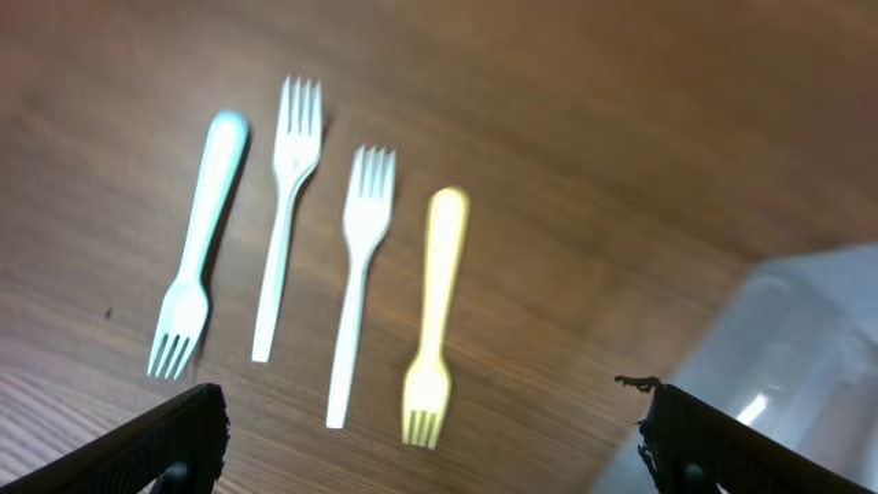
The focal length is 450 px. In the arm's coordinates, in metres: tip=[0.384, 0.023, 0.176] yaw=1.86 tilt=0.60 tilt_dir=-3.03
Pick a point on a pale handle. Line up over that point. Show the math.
Pale handle: at (449, 203)
Where the gripper would land: (401, 340)
Offset right in the picture ≈ 0.028 m
Offset up in the picture ≈ 0.087 m
Picture right, in the arm's axes = (cos(yaw), sin(yaw)) = (cos(1.86), sin(1.86)) = (-0.285, 0.958)
Picture up, in the arm's axes = (-sin(yaw), cos(yaw)) = (-0.958, -0.285)
Move = offset right × picture right + offset up × picture up = 0.028 × (-0.285, 0.958) + 0.087 × (-0.958, -0.285) = (-0.091, 0.002) m
New position = tip + move = (0.384, 0.023) + (-0.091, 0.002) = (0.293, 0.025) m
Distance to move = √((-0.091)² + 0.002²) = 0.091 m
Lined up before moving (within 0.02 m)? 0.091 ≥ 0.02, so no
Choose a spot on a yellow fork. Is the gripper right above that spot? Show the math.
Yellow fork: at (428, 378)
Where the gripper would land: (401, 340)
Offset right in the picture ≈ 0.016 m
Offset up in the picture ≈ -0.023 m
Picture right, in the arm's axes = (cos(yaw), sin(yaw)) = (cos(1.86), sin(1.86)) = (-0.285, 0.958)
Picture up, in the arm's axes = (-sin(yaw), cos(yaw)) = (-0.958, -0.285)
Move = offset right × picture right + offset up × picture up = 0.016 × (-0.285, 0.958) + (-0.023) × (-0.958, -0.285) = (0.017, 0.022) m
New position = tip + move = (0.384, 0.023) + (0.017, 0.022) = (0.401, 0.045) m
Distance to move = √(0.017² + 0.022²) = 0.028 m
Lined up (within 0.02 m)? 0.028 ≥ 0.02, so no
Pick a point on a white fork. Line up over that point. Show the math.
White fork: at (373, 173)
Where the gripper would land: (401, 340)
Offset right in the picture ≈ -0.020 m
Offset up in the picture ≈ 0.104 m
Picture right, in the arm's axes = (cos(yaw), sin(yaw)) = (cos(1.86), sin(1.86)) = (-0.285, 0.958)
Picture up, in the arm's axes = (-sin(yaw), cos(yaw)) = (-0.958, -0.285)
Move = offset right × picture right + offset up × picture up = -0.020 × (-0.285, 0.958) + 0.104 × (-0.958, -0.285) = (-0.094, -0.049) m
New position = tip + move = (0.384, 0.023) + (-0.094, -0.049) = (0.290, -0.026) m
Distance to move = √((-0.094)² + (-0.049)²) = 0.106 m
Lined up before moving (within 0.02 m)? 0.106 ≥ 0.02, so no
